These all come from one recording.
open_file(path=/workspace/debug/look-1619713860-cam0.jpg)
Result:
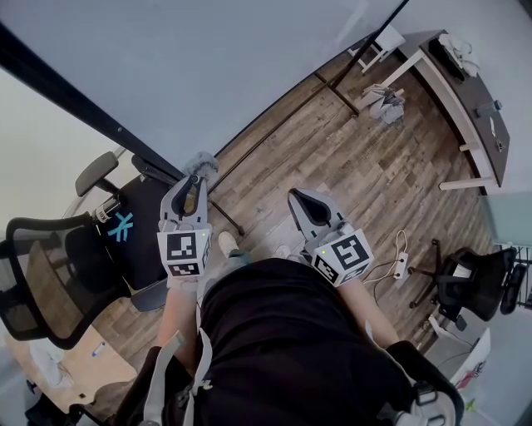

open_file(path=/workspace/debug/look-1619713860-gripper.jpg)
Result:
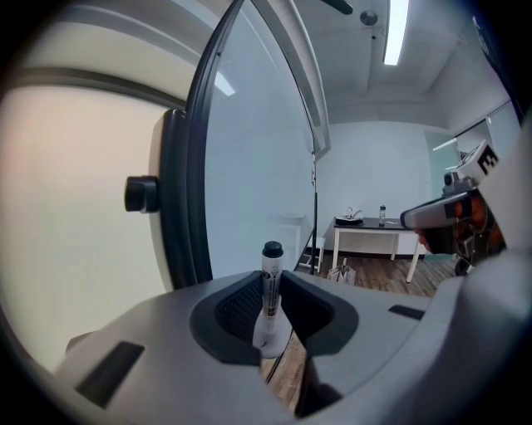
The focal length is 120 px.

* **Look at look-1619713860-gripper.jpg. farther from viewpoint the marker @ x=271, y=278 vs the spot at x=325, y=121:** The spot at x=325, y=121.
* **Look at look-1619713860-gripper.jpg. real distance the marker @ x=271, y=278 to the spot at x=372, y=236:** 257.8 cm.
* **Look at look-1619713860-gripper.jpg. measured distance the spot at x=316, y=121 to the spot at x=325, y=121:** 115.9 cm.
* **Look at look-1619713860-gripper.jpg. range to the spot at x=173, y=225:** 6.8 cm.
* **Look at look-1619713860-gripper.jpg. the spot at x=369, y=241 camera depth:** 187.6 cm.
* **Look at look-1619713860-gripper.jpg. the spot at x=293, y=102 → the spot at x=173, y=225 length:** 58.6 cm.
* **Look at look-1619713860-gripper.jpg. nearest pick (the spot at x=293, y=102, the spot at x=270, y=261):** The spot at x=270, y=261.
